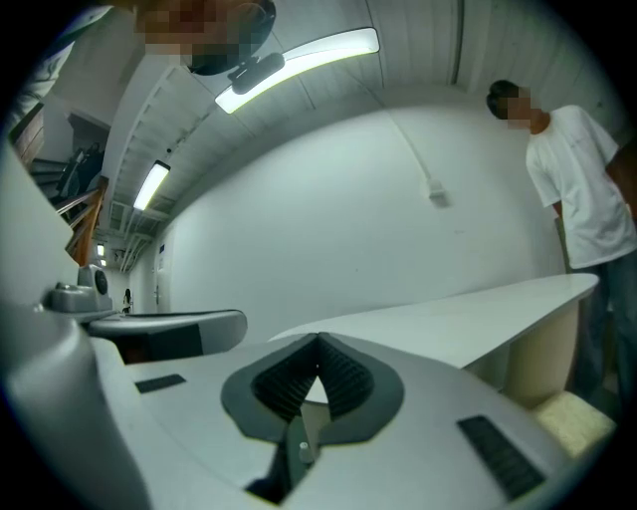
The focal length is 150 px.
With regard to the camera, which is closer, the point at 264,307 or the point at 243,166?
the point at 264,307

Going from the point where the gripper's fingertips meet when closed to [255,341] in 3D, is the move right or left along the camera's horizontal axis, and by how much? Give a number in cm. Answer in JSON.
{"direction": "left", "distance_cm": 45.6}

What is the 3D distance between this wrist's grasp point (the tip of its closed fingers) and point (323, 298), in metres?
0.753

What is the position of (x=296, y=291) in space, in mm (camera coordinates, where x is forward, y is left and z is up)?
(904, 143, -223)

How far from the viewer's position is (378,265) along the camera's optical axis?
75.9 cm

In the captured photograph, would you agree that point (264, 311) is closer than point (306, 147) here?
Yes

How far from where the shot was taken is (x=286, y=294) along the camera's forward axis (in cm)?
92.4

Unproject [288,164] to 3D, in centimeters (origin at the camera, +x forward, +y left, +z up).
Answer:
(112.2, 25.8, 74.8)

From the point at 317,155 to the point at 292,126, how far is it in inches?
24.71

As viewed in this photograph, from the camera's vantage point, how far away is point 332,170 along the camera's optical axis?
95.9 cm

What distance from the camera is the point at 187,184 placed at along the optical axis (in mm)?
1855

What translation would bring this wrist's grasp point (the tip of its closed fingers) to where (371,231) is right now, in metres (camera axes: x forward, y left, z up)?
(0.695, -0.297, 0.183)

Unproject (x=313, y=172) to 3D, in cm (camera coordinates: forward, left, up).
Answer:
(101.5, 4.6, 60.0)

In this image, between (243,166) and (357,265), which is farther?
(243,166)

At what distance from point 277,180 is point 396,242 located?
3.297 feet

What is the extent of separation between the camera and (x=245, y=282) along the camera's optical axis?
106.6 centimetres

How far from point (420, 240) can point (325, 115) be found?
1378mm

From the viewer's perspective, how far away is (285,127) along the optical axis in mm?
1266

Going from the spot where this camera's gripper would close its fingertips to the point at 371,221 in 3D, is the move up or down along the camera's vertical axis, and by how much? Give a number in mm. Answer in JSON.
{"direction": "up", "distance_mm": 242}

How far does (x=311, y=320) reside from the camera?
0.837 meters

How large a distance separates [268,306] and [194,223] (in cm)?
157.4

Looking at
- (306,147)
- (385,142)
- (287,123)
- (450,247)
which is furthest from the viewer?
(287,123)

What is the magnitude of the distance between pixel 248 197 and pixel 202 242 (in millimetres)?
771

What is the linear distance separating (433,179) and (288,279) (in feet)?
3.504

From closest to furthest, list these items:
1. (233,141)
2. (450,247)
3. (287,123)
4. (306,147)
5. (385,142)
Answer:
(450,247) → (385,142) → (306,147) → (287,123) → (233,141)

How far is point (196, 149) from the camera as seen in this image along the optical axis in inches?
52.86

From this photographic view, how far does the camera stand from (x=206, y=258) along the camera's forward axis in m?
1.325
